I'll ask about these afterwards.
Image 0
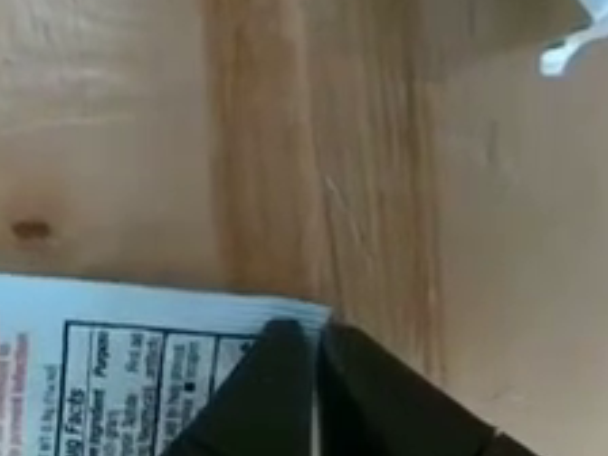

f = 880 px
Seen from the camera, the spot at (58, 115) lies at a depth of 10.0 cm.
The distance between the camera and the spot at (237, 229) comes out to 10.5 cm.
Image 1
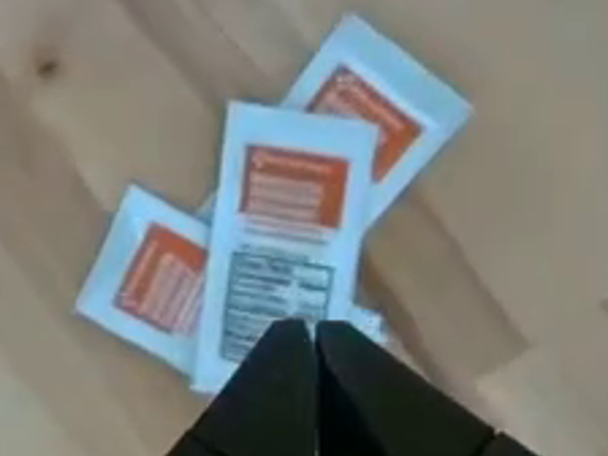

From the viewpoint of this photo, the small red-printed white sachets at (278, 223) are 18.9 cm away.
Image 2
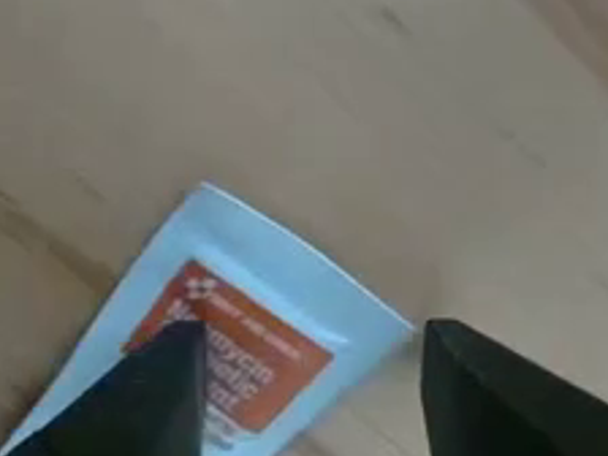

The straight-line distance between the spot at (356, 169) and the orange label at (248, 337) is 2.5 cm.
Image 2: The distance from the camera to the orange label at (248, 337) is 10.8 cm.
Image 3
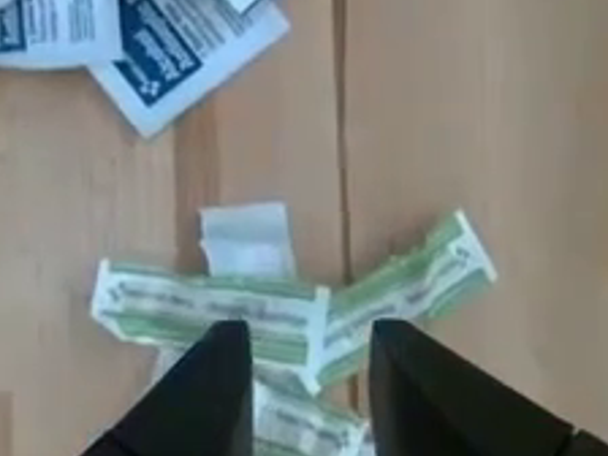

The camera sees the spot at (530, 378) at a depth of 23.7 cm.
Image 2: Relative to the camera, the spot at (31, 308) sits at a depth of 10.1 cm.
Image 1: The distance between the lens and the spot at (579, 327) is 18.6 cm.
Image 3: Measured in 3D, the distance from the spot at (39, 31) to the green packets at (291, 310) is 9.6 cm.
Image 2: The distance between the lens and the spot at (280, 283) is 10.5 cm.
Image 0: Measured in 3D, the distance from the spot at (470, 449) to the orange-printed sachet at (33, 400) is 5.8 cm.
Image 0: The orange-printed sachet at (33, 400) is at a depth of 10.9 cm.
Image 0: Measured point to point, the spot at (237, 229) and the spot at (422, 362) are 2.8 cm apart.
